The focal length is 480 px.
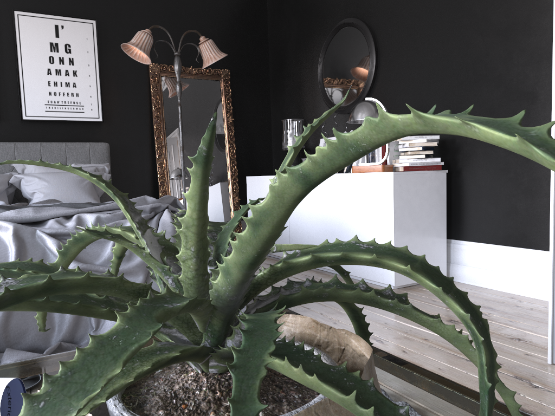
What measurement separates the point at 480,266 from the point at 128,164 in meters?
3.78

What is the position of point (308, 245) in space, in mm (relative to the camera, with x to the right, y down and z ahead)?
(19, 17, 298)

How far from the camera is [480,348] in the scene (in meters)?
0.26

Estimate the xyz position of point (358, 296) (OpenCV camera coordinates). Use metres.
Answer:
(0.06, 0.06, 0.34)

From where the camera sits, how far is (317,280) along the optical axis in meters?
4.02

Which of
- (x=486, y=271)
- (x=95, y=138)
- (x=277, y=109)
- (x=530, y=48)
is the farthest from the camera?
(x=277, y=109)

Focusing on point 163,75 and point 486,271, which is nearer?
point 486,271

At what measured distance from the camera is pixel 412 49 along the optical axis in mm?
4072

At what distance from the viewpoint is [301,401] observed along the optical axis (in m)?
0.32

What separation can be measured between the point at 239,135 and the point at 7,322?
4.11 meters

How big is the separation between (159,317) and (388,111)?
14.4ft

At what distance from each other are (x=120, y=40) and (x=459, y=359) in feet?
15.5

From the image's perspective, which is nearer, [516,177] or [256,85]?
[516,177]

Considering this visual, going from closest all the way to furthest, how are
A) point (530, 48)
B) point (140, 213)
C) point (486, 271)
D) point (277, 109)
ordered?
point (140, 213) < point (530, 48) < point (486, 271) < point (277, 109)

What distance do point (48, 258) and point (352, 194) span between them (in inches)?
90.1

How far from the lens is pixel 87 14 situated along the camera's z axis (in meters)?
5.08

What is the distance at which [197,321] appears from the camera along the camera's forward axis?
316 mm

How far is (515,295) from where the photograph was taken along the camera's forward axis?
3335 mm

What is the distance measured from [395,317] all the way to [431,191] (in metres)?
1.17

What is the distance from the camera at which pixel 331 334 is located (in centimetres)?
43

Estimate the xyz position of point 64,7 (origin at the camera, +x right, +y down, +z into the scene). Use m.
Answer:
(-2.20, -2.18, 4.97)

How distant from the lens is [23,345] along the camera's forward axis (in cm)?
238
